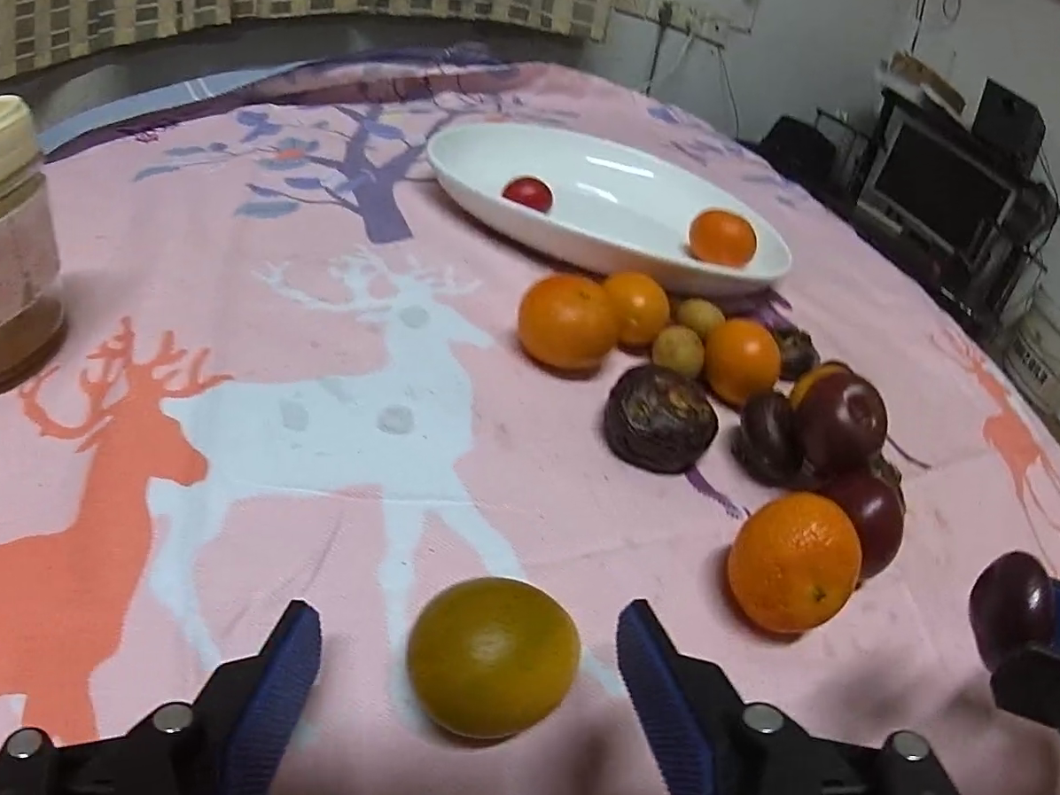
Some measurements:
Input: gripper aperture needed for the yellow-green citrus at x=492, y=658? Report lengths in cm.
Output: 3.9 cm
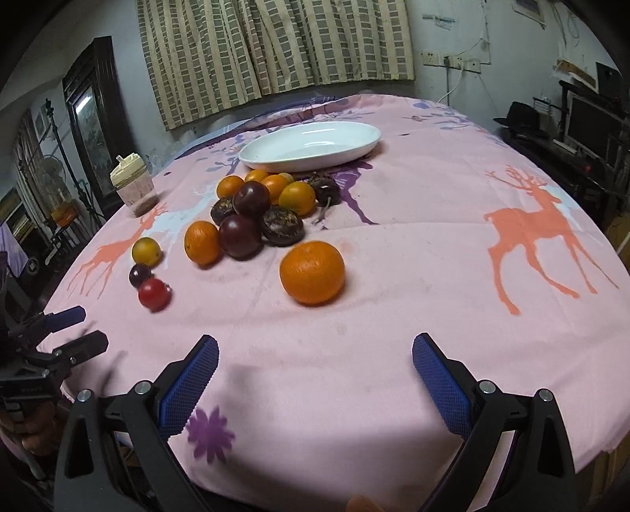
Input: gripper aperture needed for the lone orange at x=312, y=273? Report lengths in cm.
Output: 4.5 cm
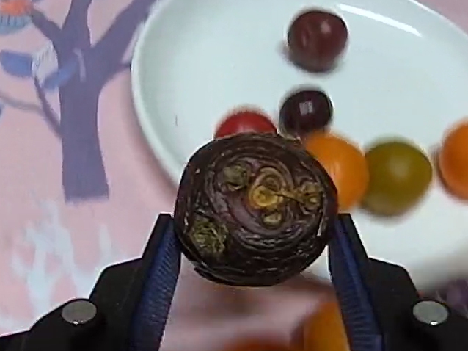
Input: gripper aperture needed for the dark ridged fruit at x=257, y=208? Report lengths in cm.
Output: 4.1 cm
